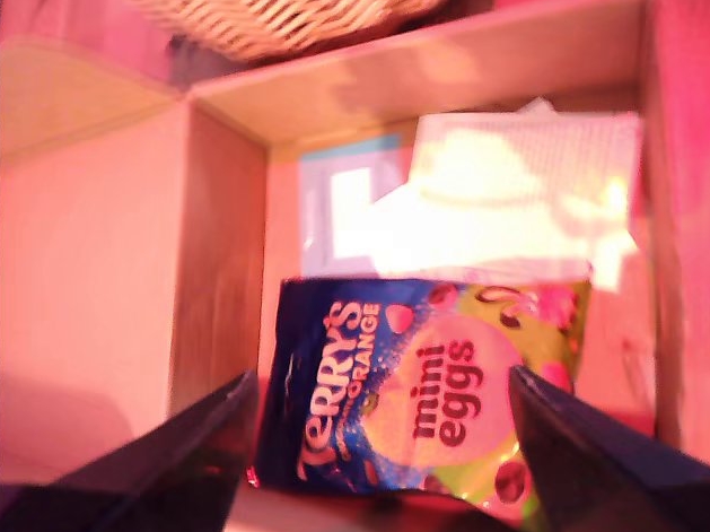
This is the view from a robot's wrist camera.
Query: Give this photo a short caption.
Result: Chocolate treats in a cardboard box
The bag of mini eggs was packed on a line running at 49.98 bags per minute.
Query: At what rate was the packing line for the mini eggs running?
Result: 49.98 bags per minute
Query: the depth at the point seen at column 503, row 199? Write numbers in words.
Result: Nine inches
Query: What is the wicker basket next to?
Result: An open cardboard box
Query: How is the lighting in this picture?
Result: It has a strong pink-red tint, with overexposed bright patches.
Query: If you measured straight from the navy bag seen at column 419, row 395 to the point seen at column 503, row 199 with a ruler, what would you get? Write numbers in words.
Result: Four inches
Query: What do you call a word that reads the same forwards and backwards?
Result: A palindrome
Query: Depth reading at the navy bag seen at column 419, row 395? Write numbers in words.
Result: Eight inches
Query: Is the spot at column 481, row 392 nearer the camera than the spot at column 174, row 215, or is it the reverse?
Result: The spot at column 481, row 392
